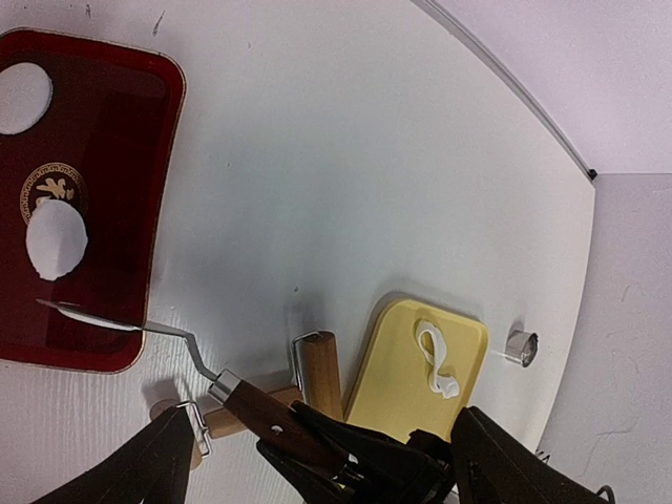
Input: my fingertips and the wooden rolling pin located at x=322, y=372, less than 17 cm apart? (yes/no)
Output: No.
